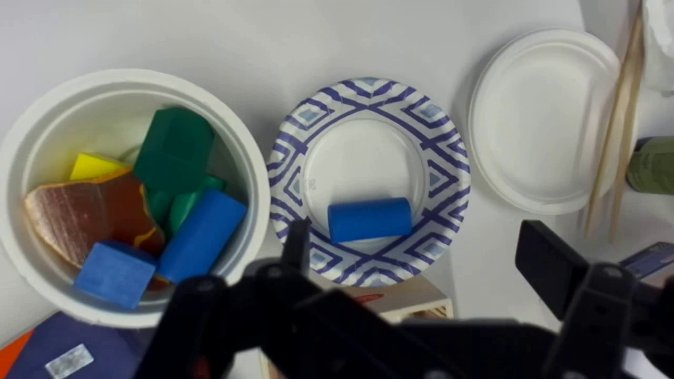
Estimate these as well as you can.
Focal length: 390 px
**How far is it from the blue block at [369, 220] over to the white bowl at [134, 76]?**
184mm

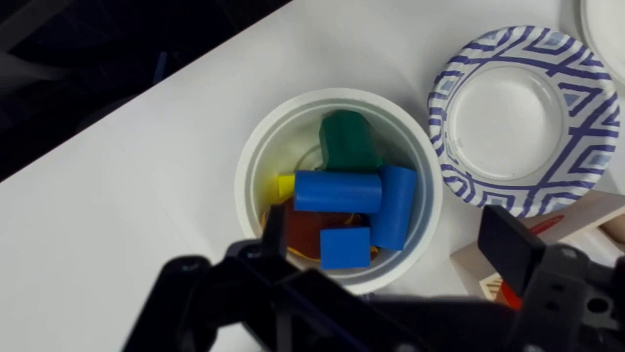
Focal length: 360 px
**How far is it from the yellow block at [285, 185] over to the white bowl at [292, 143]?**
36mm

